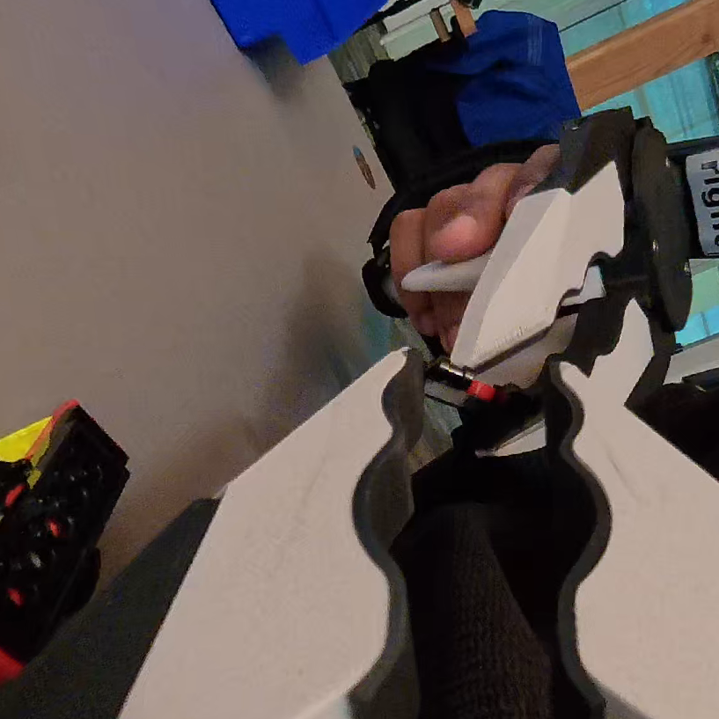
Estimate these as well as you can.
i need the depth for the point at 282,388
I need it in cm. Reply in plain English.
The point at 282,388 lies at roughly 28.5 cm from the camera.
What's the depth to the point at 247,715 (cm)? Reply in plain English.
Along the camera's viewing axis, the point at 247,715 is 6.8 cm out.
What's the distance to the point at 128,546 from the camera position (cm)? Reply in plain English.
The point at 128,546 is at a depth of 17.6 cm.
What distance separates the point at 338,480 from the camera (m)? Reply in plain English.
The z-distance from the camera to the point at 338,480 is 0.099 m.
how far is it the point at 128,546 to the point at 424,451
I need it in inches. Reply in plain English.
The point at 128,546 and the point at 424,451 sit about 12.1 in from each other.
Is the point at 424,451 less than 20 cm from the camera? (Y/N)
N
